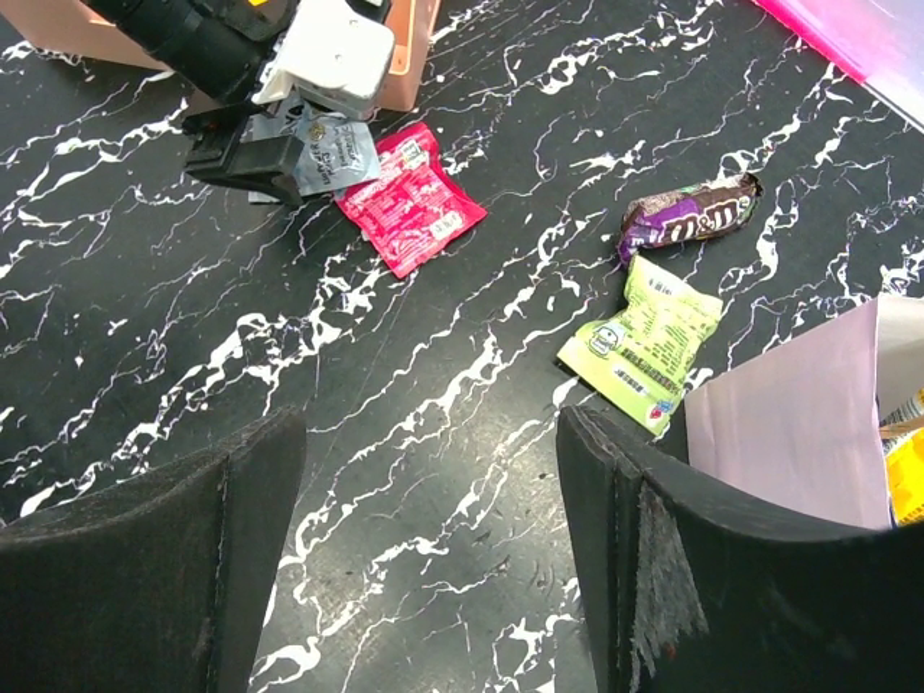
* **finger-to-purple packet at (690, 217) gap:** 31 cm
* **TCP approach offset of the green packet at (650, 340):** 16 cm
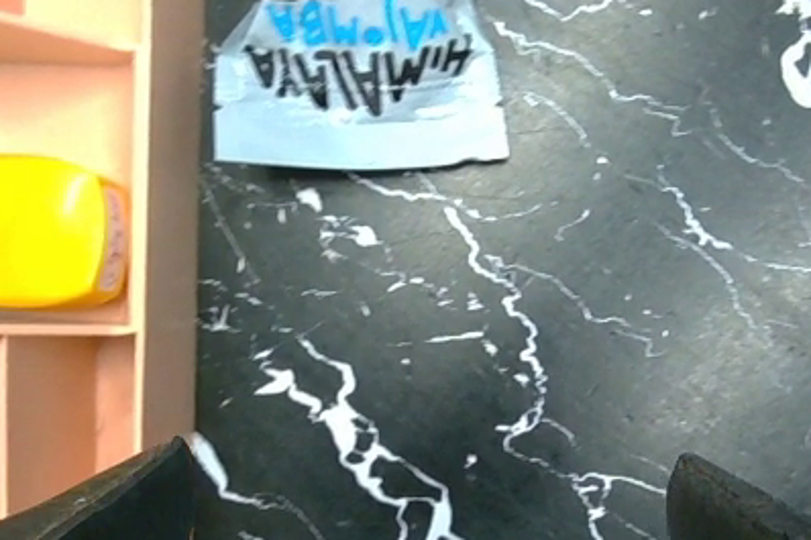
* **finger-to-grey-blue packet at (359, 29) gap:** 15 cm
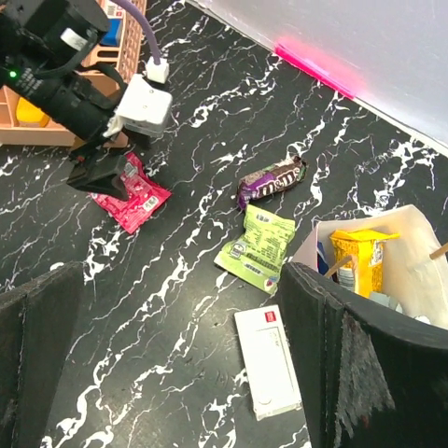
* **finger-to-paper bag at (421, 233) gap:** 25 cm
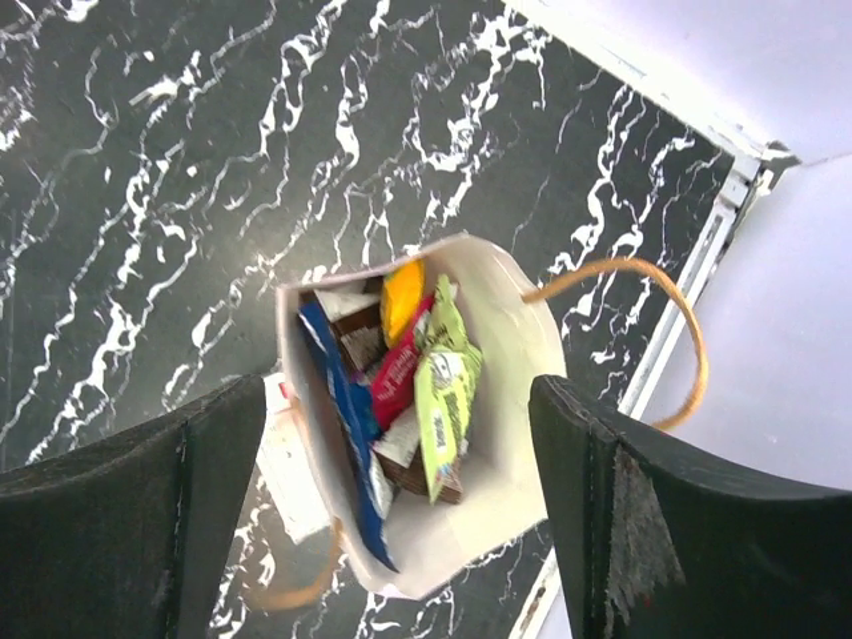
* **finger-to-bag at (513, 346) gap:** 14 cm
